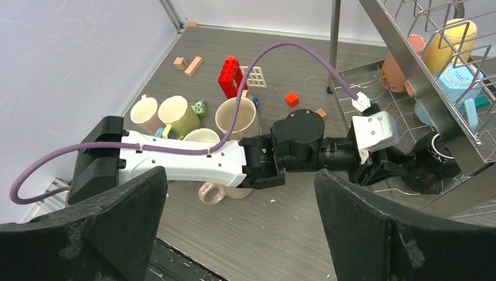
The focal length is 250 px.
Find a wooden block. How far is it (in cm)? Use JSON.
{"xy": [197, 61], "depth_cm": 85.6}
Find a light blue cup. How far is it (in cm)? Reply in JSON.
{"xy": [455, 79], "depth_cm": 43.0}
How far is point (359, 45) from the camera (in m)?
0.72
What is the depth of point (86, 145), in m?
0.32
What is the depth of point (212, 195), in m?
0.63
